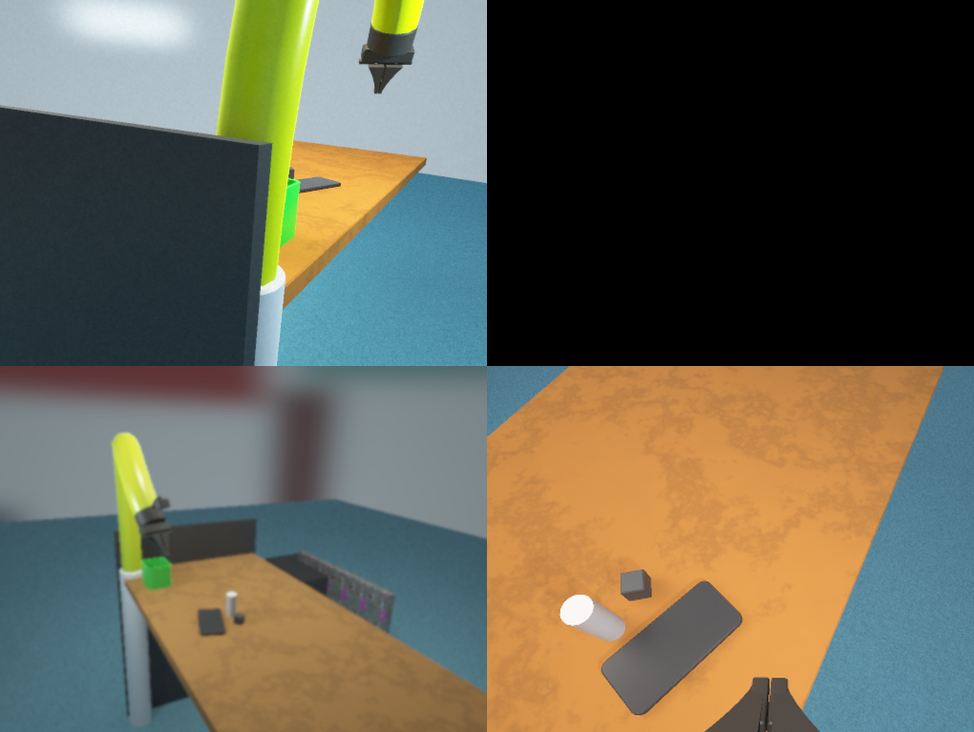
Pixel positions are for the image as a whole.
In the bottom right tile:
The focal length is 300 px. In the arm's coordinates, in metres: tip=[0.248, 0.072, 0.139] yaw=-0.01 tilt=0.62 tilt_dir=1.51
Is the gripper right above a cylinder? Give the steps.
Cylinder: pixel (591, 617)
Where the gripper would land if lowered straight down: (768, 704)
Offset right in the image ≈ -0.171 m
Offset up in the image ≈ 0.067 m
Image right, in the arm's axes = (cos(yaw), sin(yaw)) = (cos(-0.01), sin(-0.01)) = (1.000, -0.010)
Image up, in the arm's axes = (-sin(yaw), cos(yaw)) = (0.010, 1.000)
Move = offset right × image right + offset up × image up = -0.171 × (1.000, -0.010) + 0.067 × (0.010, 1.000) = (-0.170, 0.069) m
New position = tip + move = (0.248, 0.072) + (-0.170, 0.069) = (0.078, 0.141) m
Length of the move = √((-0.170)² + 0.069²) = 0.183 m
Lined up (within 0.02 m)? 0.183 ≥ 0.02, so no
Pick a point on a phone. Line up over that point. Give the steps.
Phone: pixel (670, 647)
Where the gripper would land if lowered straight down: (768, 704)
Offset right in the image ≈ -0.111 m
Offset up in the image ≈ 0.054 m
Image right, in the arm's axes = (cos(yaw), sin(yaw)) = (cos(-0.01), sin(-0.01)) = (1.000, -0.010)
Image up, in the arm's axes = (-sin(yaw), cos(yaw)) = (0.010, 1.000)
Move = offset right × image right + offset up × image up = -0.111 × (1.000, -0.010) + 0.054 × (0.010, 1.000) = (-0.110, 0.055) m
New position = tip + move = (0.248, 0.072) + (-0.110, 0.055) = (0.138, 0.127) m
Length of the move = √((-0.110)² + 0.055²) = 0.123 m
Lined up before moving (within 0.02 m)? 0.123 ≥ 0.02, so no
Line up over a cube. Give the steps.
Cube: pixel (635, 585)
Where the gripper would land if lowered straight down: (768, 704)
Offset right in the image ≈ -0.155 m
Offset up in the image ≈ 0.117 m
Image right, in the arm's axes = (cos(yaw), sin(yaw)) = (cos(-0.01), sin(-0.01)) = (1.000, -0.010)
Image up, in the arm's axes = (-sin(yaw), cos(yaw)) = (0.010, 1.000)
Move = offset right × image right + offset up × image up = -0.155 × (1.000, -0.010) + 0.117 × (0.010, 1.000) = (-0.154, 0.119) m
New position = tip + move = (0.248, 0.072) + (-0.154, 0.119) = (0.094, 0.191) m
Length of the move = √((-0.154)² + 0.119²) = 0.195 m
Lined up before moving (within 0.02 m)? 0.195 ≥ 0.02, so no
